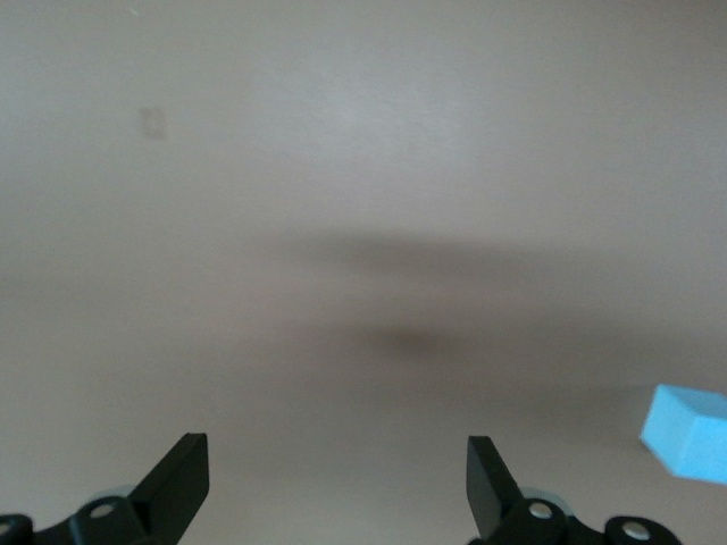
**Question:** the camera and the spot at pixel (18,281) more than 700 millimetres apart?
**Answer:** no

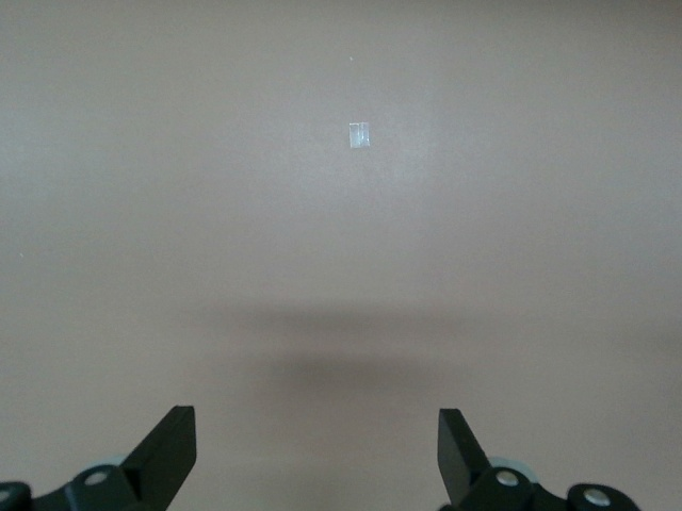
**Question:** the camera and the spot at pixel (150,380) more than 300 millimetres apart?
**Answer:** yes

